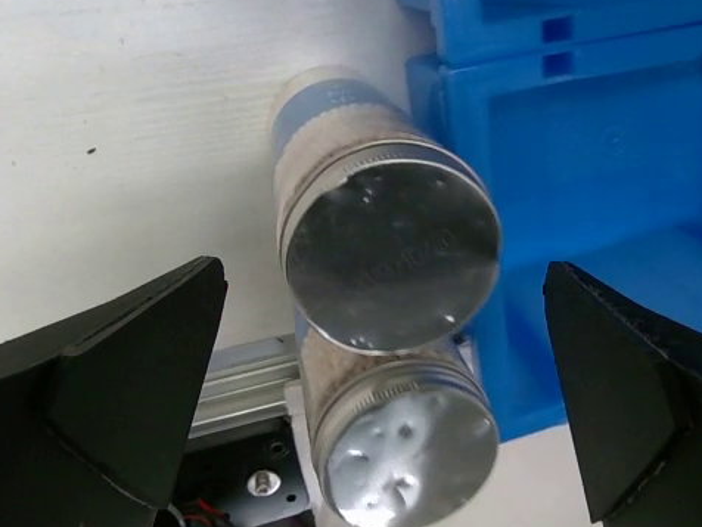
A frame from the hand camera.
fingertips to the metal rail near column 244, row 365 along approach axis	0.055 m
lateral correction for the metal rail near column 244, row 365	Left
